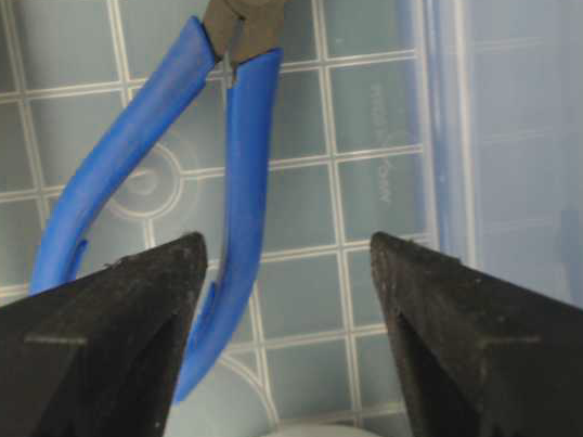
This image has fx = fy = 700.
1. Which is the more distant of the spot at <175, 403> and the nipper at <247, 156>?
spot at <175, 403>
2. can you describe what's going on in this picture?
a hand tool with two blue handles lies on a greenish surface marked with pale grid lines and circles. two dark gripper fingers reach in from the bottom, one of them overlapping a handle. there's a translucent, pale bluish plastic-looking thing along the right side.
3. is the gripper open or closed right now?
it's open, with a clear gap between the two dark fingers.
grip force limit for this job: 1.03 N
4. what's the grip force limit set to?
the grip force limit is 1.03 N.
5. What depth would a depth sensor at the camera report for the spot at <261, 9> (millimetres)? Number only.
167
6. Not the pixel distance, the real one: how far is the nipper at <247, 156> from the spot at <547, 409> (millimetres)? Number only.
109
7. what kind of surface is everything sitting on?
a greenish mat with grid lines
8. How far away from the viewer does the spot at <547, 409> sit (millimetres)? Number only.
78
